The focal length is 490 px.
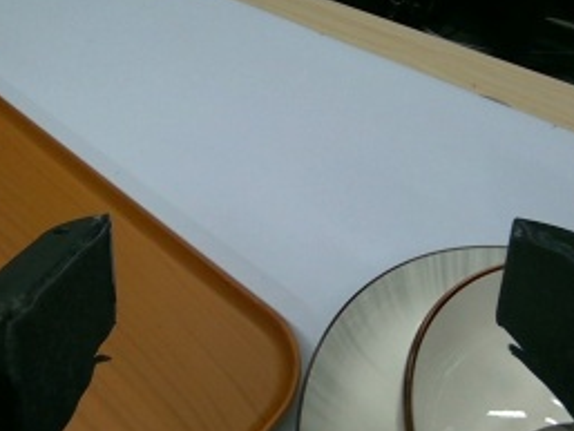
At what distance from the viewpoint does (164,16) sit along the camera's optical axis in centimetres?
44.0

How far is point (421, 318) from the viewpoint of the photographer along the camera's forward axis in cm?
22.6

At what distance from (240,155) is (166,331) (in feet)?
0.430

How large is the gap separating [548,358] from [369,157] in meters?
0.236

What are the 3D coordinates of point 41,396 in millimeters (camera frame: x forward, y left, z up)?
(66, 34, -25)

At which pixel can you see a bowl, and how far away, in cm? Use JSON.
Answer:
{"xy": [470, 382], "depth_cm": 17.0}

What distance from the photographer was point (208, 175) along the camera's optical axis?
301mm

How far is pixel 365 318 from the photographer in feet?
0.696

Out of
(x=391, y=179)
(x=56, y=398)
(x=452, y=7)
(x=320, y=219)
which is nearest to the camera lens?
(x=56, y=398)

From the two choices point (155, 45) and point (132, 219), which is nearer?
point (132, 219)

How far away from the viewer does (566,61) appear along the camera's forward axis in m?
1.531

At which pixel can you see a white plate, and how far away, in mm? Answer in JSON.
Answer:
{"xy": [367, 382], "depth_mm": 205}

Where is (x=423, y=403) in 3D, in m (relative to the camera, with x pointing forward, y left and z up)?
(0.144, -0.039, -0.054)

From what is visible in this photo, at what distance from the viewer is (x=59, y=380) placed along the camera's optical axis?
71 mm

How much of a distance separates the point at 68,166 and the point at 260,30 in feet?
0.704

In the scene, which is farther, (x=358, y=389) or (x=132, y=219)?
(x=132, y=219)

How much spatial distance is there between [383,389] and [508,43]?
1564 mm

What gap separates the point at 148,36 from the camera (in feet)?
1.361

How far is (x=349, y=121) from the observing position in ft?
1.109
